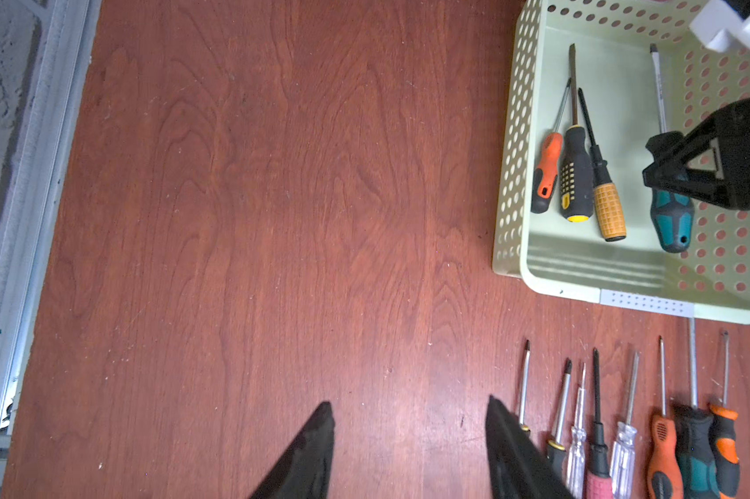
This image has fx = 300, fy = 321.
Would the bin near column 728, row 311 remain out ahead of the end effector after it moves 0.05m forward?
=> yep
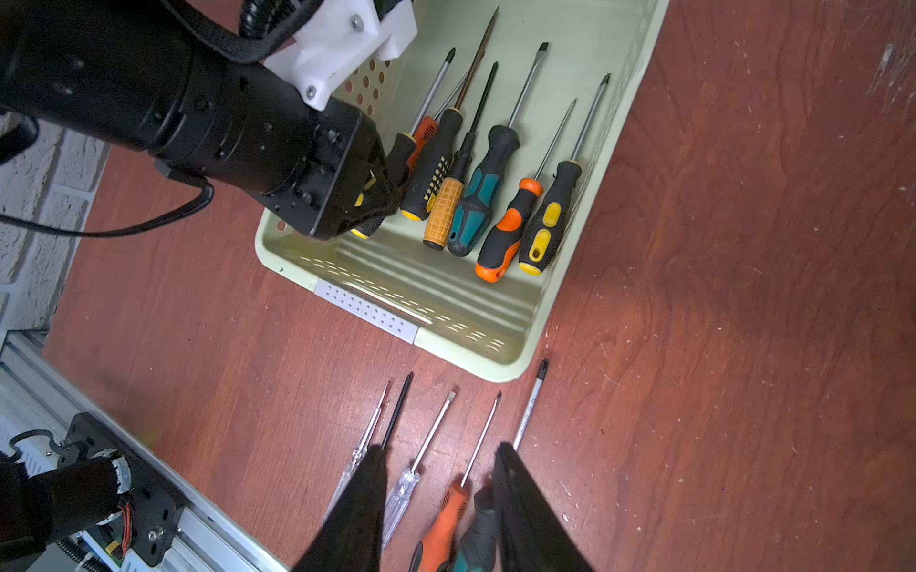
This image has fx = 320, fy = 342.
Would the loose screwdrivers near column 431, row 435 remain out ahead of the end effector after it moves 0.08m forward?
=> yep
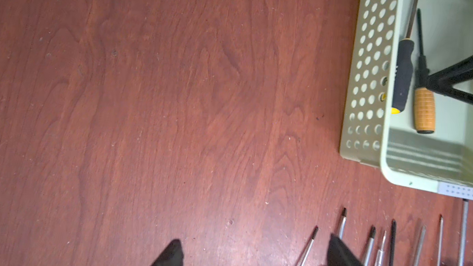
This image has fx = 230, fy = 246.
Would the bin near column 370, row 47 remain out ahead of the end effector after it moves 0.3m forward?
=> nope
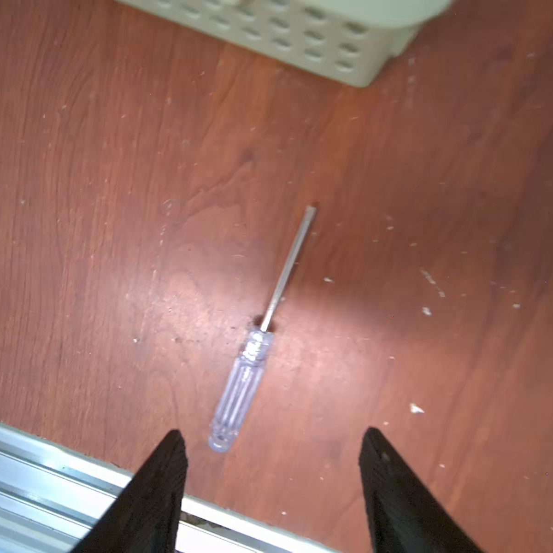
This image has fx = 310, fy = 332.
Would the bin near column 302, row 43 remain out ahead of the end effector after it moves 0.038m forward?
=> yep
